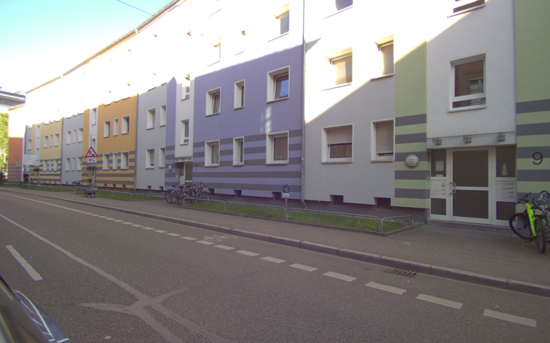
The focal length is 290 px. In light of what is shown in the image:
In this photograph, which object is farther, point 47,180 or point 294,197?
point 47,180

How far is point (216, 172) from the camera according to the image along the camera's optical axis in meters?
15.3

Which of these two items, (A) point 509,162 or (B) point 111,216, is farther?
(B) point 111,216

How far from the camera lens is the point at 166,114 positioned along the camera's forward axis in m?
19.0

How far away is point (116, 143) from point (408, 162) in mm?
22508

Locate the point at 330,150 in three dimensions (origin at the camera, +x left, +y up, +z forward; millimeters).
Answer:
(-2169, 794, 11402)

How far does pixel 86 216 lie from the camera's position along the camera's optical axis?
1091 cm

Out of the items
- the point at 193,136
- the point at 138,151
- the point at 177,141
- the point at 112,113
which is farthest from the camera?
the point at 112,113

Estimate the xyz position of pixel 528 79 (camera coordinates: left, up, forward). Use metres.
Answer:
(-6.32, 2.25, 7.37)

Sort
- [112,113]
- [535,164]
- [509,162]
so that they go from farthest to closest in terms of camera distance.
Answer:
[112,113] > [509,162] > [535,164]

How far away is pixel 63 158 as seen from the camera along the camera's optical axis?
31.7 m

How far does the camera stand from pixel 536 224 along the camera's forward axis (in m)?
6.93

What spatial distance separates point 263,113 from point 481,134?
27.0 ft

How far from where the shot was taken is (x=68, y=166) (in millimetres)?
31195

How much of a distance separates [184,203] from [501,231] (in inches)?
454

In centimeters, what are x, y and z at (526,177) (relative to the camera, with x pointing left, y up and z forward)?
(-621, -15, 733)

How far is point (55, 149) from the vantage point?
108 ft

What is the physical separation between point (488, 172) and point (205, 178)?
12.4 meters

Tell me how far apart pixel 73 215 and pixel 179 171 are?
26.0 feet

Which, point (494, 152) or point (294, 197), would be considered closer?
point (494, 152)

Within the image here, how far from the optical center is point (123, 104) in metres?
23.3

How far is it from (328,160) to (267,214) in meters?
3.21

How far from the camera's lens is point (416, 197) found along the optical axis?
8946 mm
